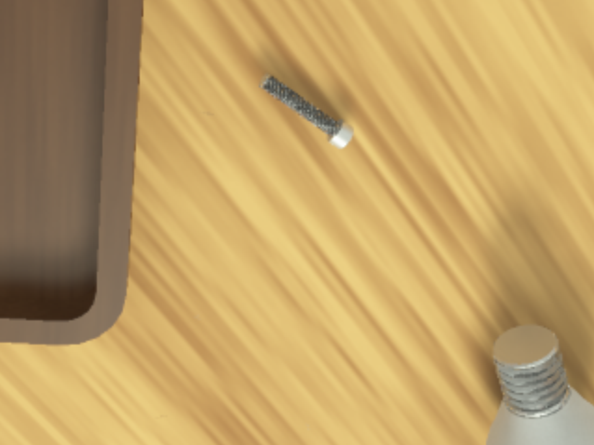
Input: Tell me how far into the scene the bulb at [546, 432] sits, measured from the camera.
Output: 0.30 m.
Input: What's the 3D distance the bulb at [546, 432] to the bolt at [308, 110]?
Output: 0.10 m.
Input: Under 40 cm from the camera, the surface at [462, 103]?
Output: Yes.
